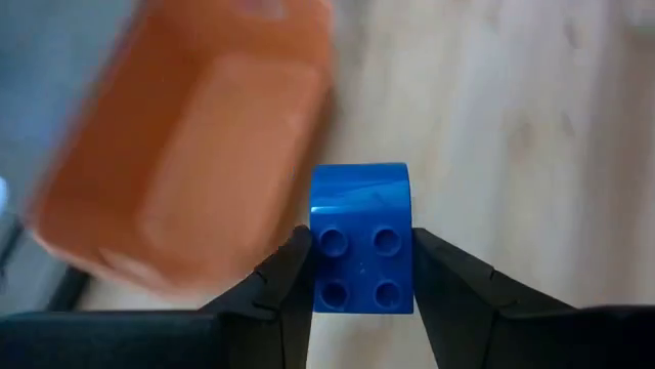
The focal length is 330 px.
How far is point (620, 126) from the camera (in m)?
0.216
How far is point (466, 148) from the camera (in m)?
0.232
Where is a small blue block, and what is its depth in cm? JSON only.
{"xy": [360, 251], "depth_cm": 9.9}
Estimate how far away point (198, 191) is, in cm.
26.1
